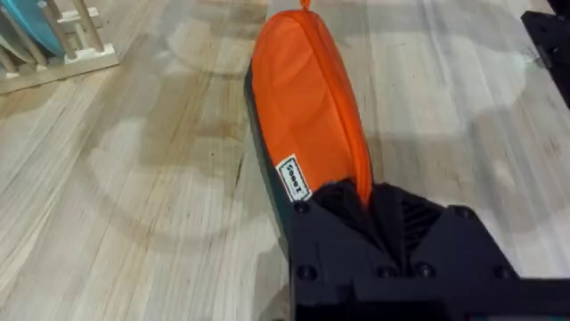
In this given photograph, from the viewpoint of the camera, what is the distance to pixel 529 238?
292 mm

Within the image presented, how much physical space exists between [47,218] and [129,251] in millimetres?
69

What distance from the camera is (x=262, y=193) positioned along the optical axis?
28.1 cm

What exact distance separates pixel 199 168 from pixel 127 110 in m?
0.096

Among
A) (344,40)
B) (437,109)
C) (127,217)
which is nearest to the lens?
(127,217)

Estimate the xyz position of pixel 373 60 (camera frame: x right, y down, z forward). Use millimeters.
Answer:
(111, -126, 396)

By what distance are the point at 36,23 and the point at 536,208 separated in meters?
0.474

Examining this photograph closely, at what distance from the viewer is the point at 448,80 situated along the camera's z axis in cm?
39.4

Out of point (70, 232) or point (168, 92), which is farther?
point (168, 92)

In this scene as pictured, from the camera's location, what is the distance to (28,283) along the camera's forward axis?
0.223 m

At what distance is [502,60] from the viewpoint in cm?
43.0

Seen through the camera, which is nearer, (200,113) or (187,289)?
(187,289)

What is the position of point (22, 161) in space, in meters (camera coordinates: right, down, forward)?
(-0.216, -0.002, 0.269)

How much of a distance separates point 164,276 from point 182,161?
0.099 m

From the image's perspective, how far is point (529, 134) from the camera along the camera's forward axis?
36.3 cm

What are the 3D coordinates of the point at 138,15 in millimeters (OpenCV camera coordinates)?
(-171, -176, 386)

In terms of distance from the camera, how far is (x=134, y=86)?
32.7 cm

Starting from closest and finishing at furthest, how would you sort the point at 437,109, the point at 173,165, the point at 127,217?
the point at 127,217 < the point at 173,165 < the point at 437,109

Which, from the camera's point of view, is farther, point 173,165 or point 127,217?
point 173,165

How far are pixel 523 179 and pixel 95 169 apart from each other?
0.404m

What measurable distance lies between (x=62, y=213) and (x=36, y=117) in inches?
4.16

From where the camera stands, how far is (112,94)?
318 mm

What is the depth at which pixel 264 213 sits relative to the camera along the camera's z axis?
272 mm
